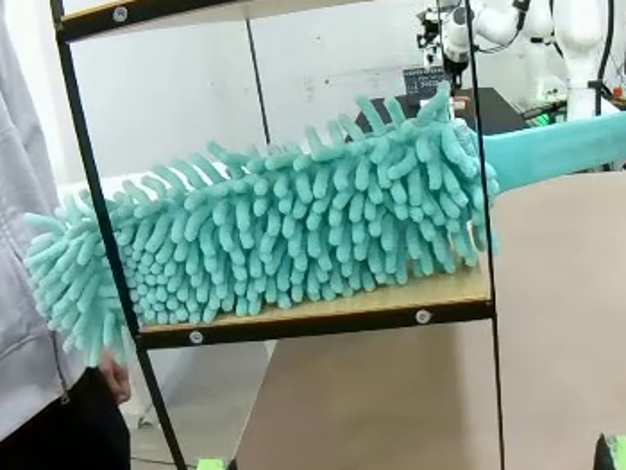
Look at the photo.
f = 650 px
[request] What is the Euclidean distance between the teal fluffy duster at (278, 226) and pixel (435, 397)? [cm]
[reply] 25.8
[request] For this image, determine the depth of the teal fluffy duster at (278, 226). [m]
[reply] 0.351
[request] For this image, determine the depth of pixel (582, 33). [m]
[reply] 1.979
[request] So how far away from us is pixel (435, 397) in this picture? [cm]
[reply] 52.8
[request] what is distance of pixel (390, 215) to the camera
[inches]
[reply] 13.6
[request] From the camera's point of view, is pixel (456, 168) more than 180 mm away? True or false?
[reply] True.
